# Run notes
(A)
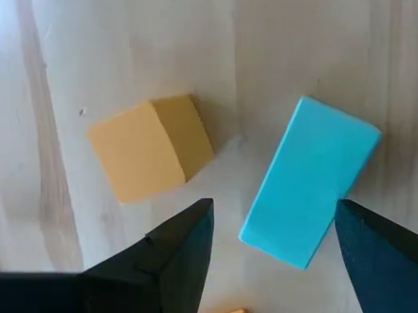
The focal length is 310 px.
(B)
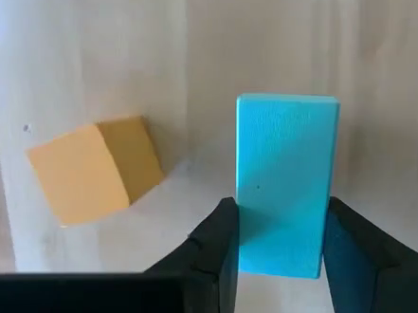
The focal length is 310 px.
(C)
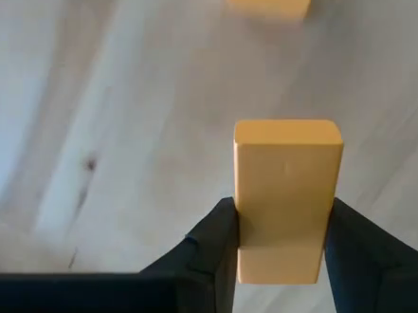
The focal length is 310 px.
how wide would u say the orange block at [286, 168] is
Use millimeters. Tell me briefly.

Somewhere near 29 mm.

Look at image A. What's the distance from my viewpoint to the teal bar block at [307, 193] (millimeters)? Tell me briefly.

Maybe 106 mm.

